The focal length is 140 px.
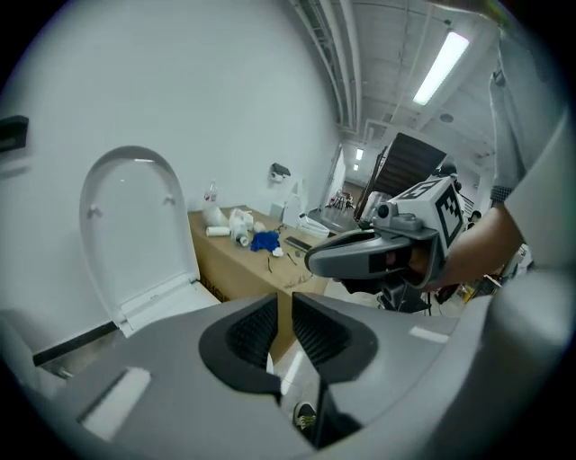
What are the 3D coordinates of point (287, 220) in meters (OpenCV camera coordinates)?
(0.038, -0.059, 1.276)

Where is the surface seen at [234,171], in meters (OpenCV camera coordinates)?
(-0.354, -0.403, 0.905)

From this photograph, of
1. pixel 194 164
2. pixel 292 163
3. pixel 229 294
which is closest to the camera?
pixel 229 294

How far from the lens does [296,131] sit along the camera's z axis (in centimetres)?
137.8

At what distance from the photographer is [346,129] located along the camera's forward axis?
2.755m

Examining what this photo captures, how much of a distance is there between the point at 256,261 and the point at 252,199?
2.687ft

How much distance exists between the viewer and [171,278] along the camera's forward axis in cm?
44.2

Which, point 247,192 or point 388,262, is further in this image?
point 247,192

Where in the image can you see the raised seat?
(136, 224)

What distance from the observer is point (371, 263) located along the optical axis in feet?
0.374

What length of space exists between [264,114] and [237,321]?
126.4 cm

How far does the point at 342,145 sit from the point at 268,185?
146.67 inches

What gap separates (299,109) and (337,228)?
7.884ft

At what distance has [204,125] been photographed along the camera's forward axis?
1.889ft

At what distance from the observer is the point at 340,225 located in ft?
10.766

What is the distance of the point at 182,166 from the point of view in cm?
57.8

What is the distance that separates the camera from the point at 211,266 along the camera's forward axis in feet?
1.718

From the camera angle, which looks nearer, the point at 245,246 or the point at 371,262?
the point at 371,262
